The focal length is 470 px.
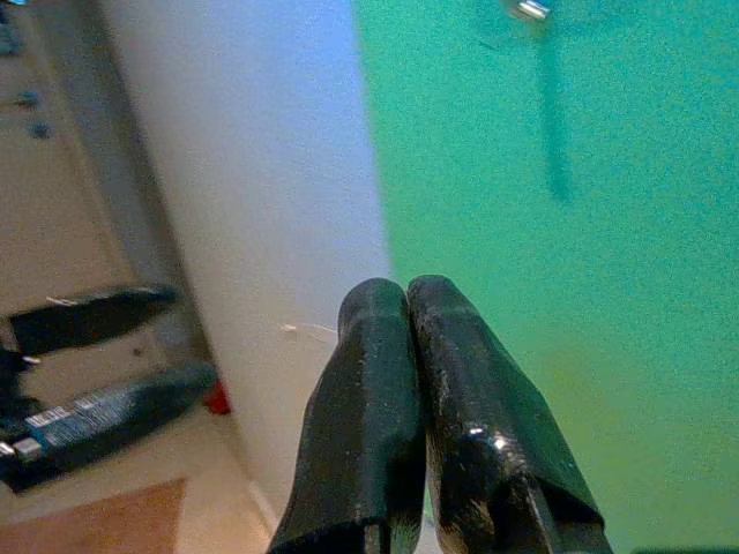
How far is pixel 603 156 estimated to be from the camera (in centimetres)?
13.8

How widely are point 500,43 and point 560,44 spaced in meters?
0.023

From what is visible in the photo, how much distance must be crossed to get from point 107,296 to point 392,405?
0.212m

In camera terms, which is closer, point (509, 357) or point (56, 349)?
point (509, 357)

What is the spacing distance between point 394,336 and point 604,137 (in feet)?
0.340

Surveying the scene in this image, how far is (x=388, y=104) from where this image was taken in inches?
8.49

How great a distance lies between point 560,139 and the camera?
14.8 cm

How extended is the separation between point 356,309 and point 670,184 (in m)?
0.098

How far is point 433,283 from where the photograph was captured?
9.0cm

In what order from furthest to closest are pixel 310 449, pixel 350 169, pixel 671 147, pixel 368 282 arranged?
pixel 350 169
pixel 671 147
pixel 368 282
pixel 310 449

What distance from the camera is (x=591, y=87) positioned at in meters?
0.136

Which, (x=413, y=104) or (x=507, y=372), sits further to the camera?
(x=413, y=104)

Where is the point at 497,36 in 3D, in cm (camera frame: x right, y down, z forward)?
(4.3, -7.9, 15.6)

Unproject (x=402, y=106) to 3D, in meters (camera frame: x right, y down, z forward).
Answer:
(0.014, -0.073, 0.208)

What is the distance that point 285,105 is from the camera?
0.316 m

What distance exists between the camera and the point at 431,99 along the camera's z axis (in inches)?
7.51

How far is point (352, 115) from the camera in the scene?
24.7 centimetres

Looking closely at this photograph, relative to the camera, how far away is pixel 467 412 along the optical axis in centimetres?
6.0

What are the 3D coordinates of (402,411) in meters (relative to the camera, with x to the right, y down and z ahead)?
(0.004, 0.018, 0.060)

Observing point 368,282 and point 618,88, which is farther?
point 618,88

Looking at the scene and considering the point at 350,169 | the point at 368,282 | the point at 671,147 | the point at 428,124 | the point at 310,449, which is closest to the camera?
the point at 310,449

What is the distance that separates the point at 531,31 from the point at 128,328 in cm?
22.0

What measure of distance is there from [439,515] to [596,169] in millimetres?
116
